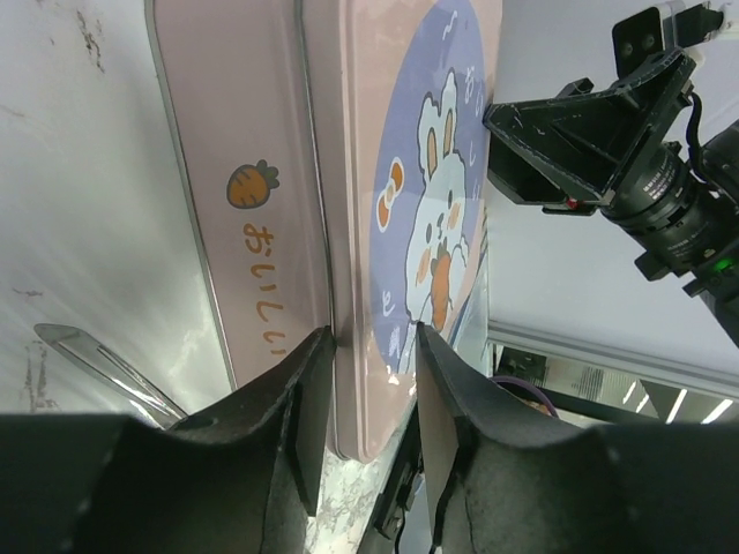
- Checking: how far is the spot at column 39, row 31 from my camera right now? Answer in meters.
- about 0.10 m
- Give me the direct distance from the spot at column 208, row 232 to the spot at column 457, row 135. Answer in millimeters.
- about 122 mm
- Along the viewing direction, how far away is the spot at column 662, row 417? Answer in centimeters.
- about 106 cm
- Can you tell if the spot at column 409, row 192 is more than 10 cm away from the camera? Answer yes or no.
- yes
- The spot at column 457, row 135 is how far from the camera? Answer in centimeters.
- about 21 cm
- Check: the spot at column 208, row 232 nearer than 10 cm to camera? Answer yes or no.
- no
